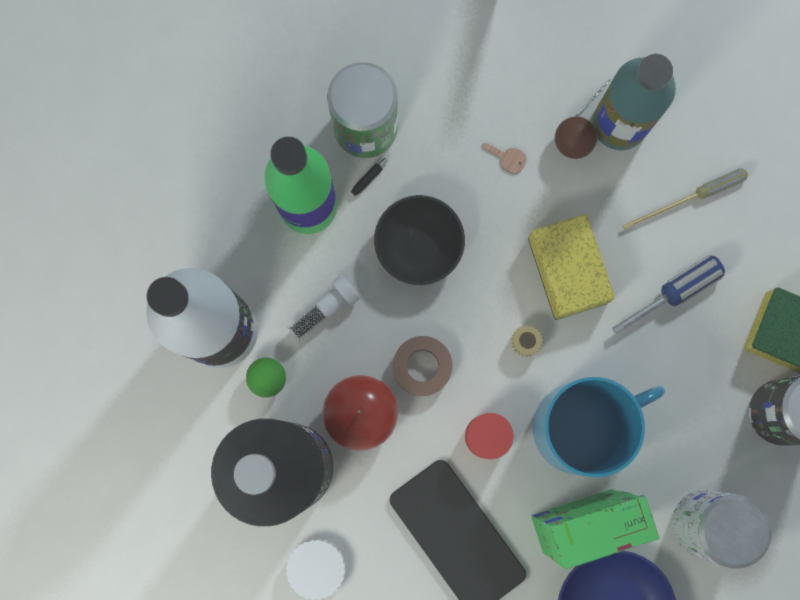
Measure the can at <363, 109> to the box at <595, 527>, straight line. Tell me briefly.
Approximately 43 cm.
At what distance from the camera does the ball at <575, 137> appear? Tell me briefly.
About 127 cm.
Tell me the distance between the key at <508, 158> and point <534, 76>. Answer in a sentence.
The distance is about 9 cm.
